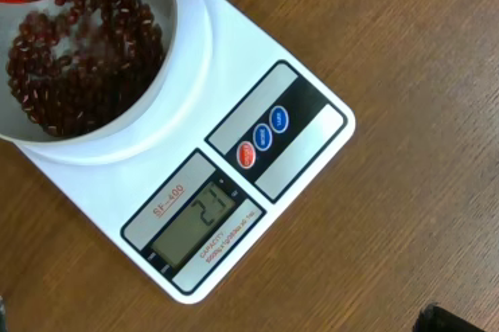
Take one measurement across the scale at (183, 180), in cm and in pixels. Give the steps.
True size ≈ 15.1 cm
Edge pixels: (78, 206), (247, 18)
Apparent size = √((247 - 78)² + (206 - 18)²) = 253 px
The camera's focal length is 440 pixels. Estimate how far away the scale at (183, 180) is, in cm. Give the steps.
Distance from the camera = focal length × true size / apparent size = 440 × 15.1 / 253 = 26.3 cm
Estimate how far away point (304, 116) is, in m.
0.259
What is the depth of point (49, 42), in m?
0.240
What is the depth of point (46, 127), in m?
0.240
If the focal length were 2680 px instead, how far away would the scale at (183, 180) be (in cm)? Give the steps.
Distance from the camera = focal length × true size / apparent size = 2680 × 15.1 / 253 = 160.0 cm
